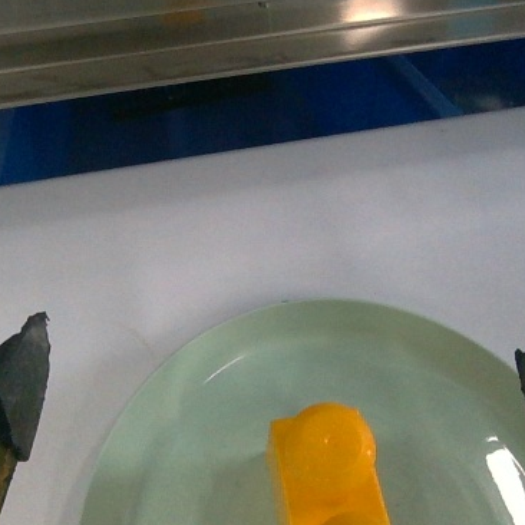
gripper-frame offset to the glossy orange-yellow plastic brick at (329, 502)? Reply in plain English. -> 1.9 centimeters to the right, 7.6 centimeters down and 2.2 centimeters forward, relative to the hand.
